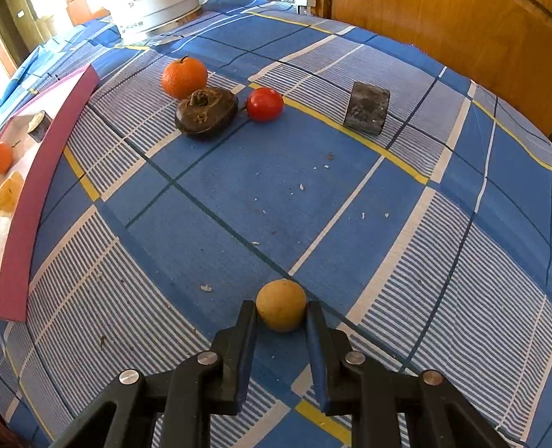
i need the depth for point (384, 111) Approximately 5.9 in.
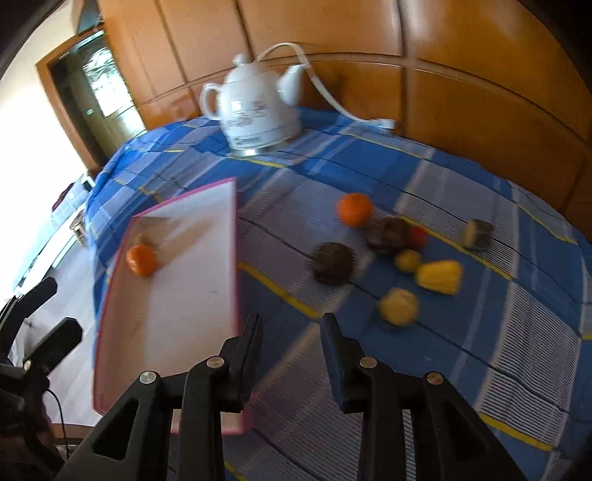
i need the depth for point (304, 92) Approximately 17.1 in.
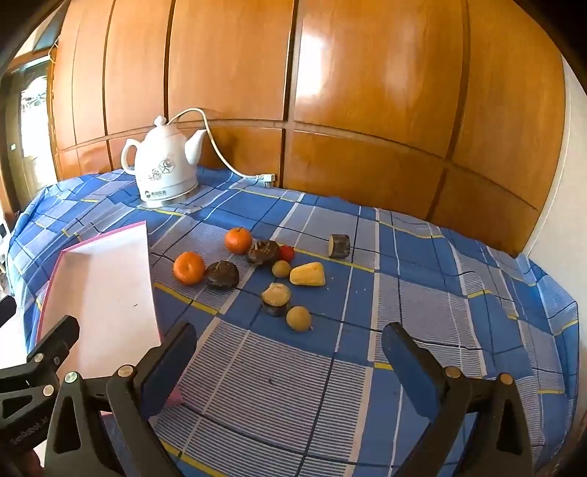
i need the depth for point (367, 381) Approximately 7.6 in.
